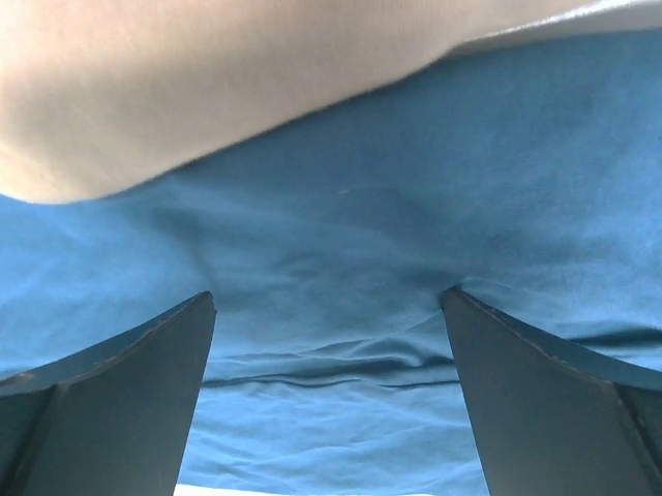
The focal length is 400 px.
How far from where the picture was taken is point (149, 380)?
9.7cm

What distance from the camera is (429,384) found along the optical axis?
17.5 centimetres

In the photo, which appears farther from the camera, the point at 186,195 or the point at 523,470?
the point at 186,195

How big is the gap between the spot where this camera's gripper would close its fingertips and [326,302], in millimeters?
2

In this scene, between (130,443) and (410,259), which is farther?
(410,259)

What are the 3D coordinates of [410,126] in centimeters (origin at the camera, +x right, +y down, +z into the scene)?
(2.0, -3.2, 10.3)

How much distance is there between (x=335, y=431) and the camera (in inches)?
8.61

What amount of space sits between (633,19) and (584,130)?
0.024 metres

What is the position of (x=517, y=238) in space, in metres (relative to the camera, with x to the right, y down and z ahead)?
(0.057, -0.004, 0.122)

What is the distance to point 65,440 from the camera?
0.067 m

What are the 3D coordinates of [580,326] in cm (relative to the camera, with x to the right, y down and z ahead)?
(8.8, 2.7, 14.1)

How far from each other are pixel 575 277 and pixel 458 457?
0.141 m

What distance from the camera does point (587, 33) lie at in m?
0.085

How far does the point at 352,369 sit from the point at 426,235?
3.24 inches

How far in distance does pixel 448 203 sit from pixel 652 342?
98 millimetres

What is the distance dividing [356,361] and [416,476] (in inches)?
4.67

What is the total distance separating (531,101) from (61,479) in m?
0.123

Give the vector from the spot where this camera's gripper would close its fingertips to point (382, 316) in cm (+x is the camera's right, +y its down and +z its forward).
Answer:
(2.0, 0.7, 0.0)

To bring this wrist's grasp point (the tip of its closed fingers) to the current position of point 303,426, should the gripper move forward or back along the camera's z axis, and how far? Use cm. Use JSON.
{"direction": "forward", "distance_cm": 6.8}

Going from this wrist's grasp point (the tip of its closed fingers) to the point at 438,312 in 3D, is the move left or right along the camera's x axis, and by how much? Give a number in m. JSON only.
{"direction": "right", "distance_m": 0.040}

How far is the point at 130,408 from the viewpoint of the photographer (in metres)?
0.088

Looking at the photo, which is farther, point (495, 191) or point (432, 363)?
point (432, 363)

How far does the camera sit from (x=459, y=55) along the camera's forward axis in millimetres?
92

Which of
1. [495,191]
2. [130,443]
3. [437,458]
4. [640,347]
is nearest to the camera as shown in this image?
[130,443]

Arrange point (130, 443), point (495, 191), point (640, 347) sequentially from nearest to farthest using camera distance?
point (130, 443)
point (495, 191)
point (640, 347)

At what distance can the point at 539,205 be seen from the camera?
0.375 ft

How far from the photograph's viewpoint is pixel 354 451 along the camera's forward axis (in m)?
0.232
